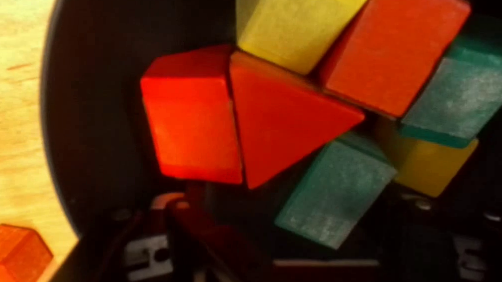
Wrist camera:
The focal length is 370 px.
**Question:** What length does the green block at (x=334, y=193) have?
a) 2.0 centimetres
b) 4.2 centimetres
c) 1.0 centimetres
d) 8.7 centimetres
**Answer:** b

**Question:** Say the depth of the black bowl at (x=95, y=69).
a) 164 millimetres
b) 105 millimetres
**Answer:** b

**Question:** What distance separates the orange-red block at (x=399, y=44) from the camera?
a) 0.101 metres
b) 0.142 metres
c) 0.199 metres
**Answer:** a

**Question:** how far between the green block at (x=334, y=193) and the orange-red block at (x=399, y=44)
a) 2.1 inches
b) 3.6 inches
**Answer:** a

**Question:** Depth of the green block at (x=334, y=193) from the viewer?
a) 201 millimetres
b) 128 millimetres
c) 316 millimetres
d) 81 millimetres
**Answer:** b

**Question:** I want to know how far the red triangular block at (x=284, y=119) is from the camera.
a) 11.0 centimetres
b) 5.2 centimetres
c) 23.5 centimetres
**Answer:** a

